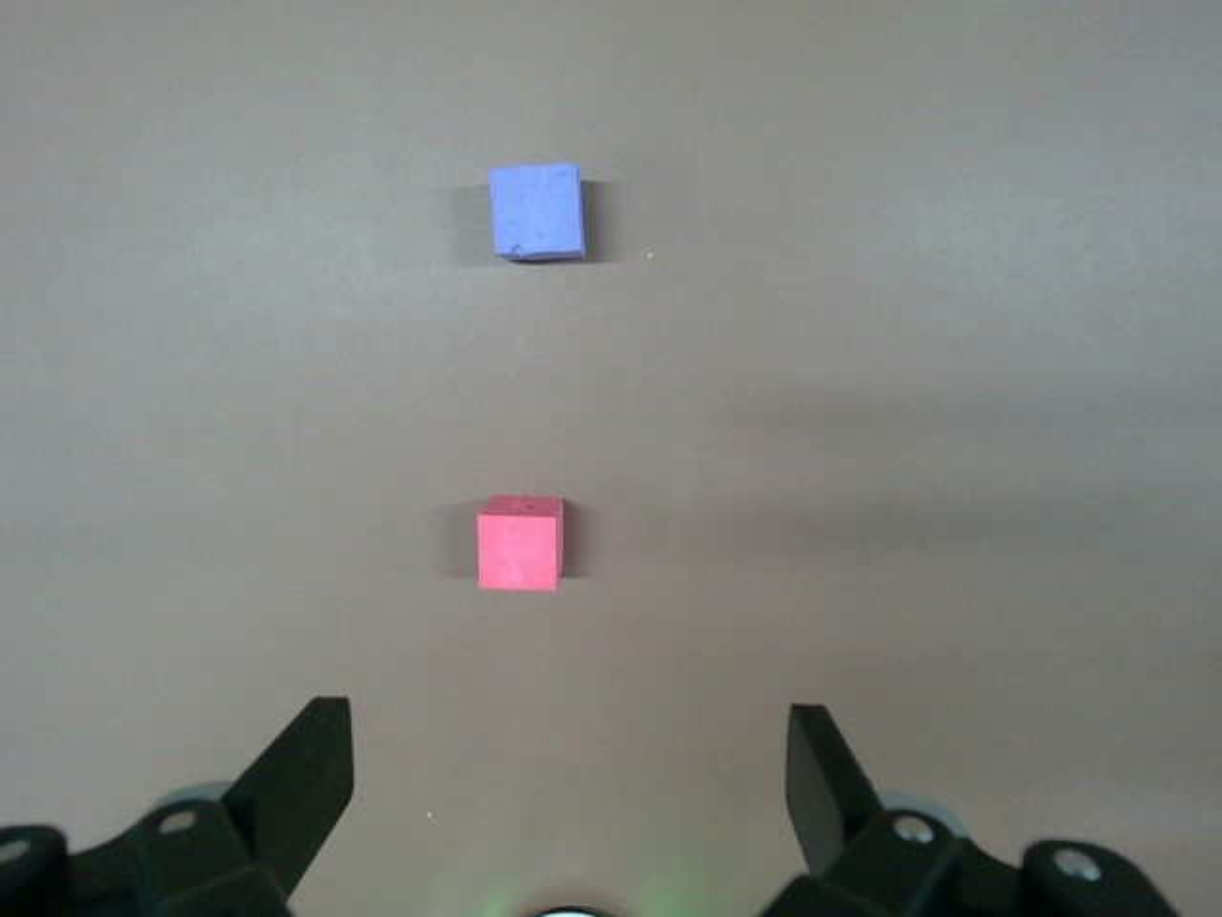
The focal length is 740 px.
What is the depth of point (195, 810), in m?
0.118
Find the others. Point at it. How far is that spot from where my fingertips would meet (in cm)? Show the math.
Where the fingertips would meet: pixel (570, 746), depth ≈ 16.4 cm
Others: pixel (520, 545), depth ≈ 56.3 cm
Ahead = object depth − fingertip depth = 56.3 − 16.4 = 39.9 cm
Right of the fingertips ≈ -6.3 cm
Down from the fingertips ≈ -0.3 cm
Straight-line distance = √(ahead² + right² + down²) = √(39.9² + (-6.3)² + (-0.3)²) = 40.4 cm
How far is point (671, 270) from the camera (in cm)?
57.7
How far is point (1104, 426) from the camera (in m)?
0.597
